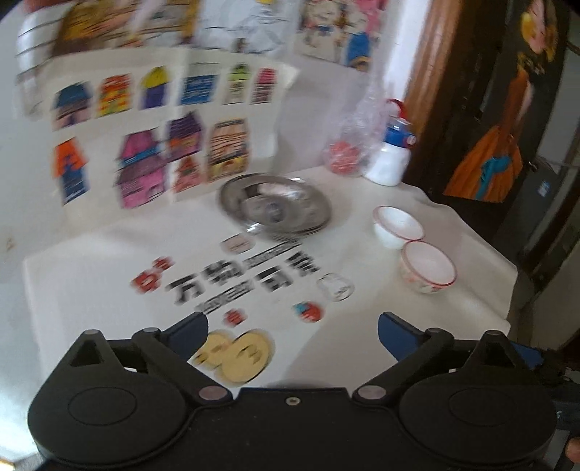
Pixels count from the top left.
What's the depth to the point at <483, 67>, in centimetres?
Roughly 55.3 centimetres from the viewpoint.

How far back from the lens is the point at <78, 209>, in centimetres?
Approximately 27.3 centimetres.

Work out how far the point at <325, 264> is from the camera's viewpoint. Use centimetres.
About 35.4 centimetres.

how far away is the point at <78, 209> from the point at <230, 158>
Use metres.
I get 0.252 metres.

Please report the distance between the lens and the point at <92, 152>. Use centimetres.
Estimated at 24.9 centimetres.

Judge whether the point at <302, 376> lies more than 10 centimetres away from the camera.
yes

